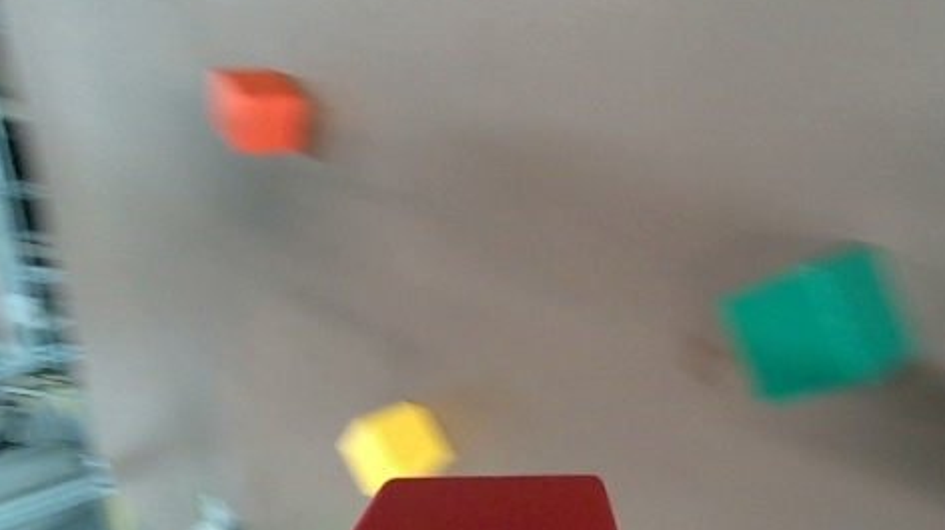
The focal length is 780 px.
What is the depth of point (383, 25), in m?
0.52
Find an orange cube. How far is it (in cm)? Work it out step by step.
Pixel: (259, 109)
Edges: (260, 69), (260, 153)
Span in the image = 153 - 69 = 84 px
Physical span: about 6.8 cm
Distance from the camera = focal length * physical span / span in the image = 780 * 6.8 / 84 = 63.1 cm
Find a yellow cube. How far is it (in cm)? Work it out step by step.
Pixel: (397, 439)
Edges: (347, 463), (441, 430)
Span in the image = sqrt((441 - 347)^2 + (463 - 430)^2) = 100 px
Physical span: about 7.8 cm
Distance from the camera = focal length * physical span / span in the image = 780 * 7.8 / 100 = 60.8 cm
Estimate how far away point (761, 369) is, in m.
0.32
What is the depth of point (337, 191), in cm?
61.8
